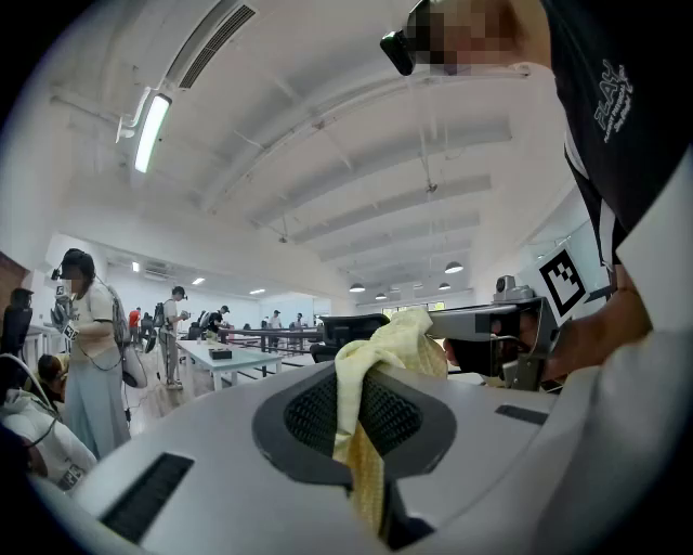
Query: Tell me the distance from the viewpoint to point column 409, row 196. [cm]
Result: Approx. 348.5 cm
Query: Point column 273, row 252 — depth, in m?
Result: Approx. 4.583 m
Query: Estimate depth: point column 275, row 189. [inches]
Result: Approx. 118.2 in
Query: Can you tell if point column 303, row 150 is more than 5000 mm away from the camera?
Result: No
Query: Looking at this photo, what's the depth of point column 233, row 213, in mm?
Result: Approx. 3336 mm
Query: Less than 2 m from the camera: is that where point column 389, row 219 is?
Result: No
